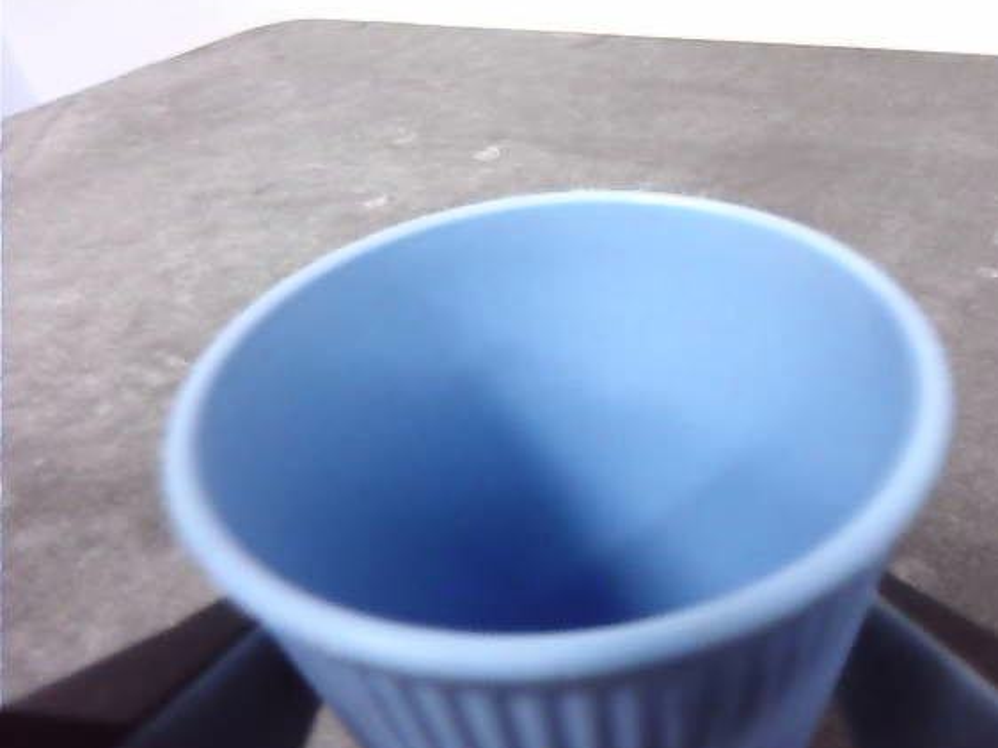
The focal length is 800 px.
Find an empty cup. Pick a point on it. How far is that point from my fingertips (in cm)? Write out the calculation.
Where the fingertips would meet: at (581, 556), depth ≈ 13.4 cm
Empty cup: at (569, 441), depth ≈ 13.6 cm
Ahead = object depth - fingertip depth = 13.6 - 13.4 = 0.2 cm
Right of the fingertips ≈ -0.2 cm
Down from the fingertips ≈ -1.9 cm
Distance = √(ahead² + right² + down²) = √(0.2² + (-0.2)² + (-1.9)²) = 1.9 cm
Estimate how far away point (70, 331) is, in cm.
33.4
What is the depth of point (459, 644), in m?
0.063
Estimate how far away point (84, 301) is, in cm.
35.3
